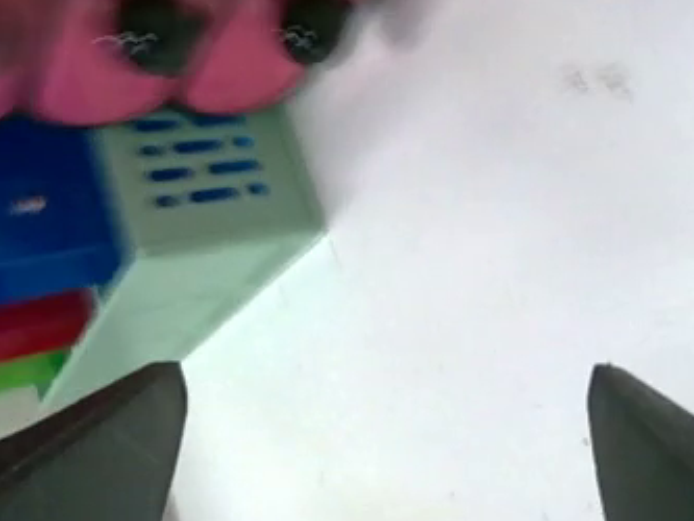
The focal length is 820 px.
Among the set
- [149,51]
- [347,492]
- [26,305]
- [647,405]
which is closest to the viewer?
[647,405]

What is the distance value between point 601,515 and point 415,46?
18.2 cm

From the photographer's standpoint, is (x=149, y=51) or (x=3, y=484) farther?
(x=149, y=51)

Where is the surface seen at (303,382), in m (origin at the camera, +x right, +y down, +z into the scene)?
(-0.022, 0.065, 0.435)

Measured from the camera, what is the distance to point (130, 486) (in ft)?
0.41

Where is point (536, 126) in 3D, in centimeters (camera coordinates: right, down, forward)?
(6.2, -4.4, 26.4)

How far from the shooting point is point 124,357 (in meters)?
0.50

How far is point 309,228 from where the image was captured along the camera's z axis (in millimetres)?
381

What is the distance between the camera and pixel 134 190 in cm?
35.3

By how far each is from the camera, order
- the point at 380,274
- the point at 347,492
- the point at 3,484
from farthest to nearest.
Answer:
the point at 347,492 > the point at 380,274 > the point at 3,484

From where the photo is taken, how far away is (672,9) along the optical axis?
0.21 metres

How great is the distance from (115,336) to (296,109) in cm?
16.2

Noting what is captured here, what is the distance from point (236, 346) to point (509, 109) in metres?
0.28

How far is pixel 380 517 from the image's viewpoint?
38.8 centimetres

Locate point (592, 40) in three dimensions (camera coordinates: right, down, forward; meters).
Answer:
(0.073, -0.065, 0.239)

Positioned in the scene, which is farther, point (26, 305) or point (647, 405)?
point (26, 305)

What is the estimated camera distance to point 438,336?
0.33m

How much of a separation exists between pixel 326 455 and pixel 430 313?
133 mm

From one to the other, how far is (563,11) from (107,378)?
40.5cm

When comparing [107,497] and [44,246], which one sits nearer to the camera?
[107,497]

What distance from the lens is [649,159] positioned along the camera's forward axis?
0.748 ft

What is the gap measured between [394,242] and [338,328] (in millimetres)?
69

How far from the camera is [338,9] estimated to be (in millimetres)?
292
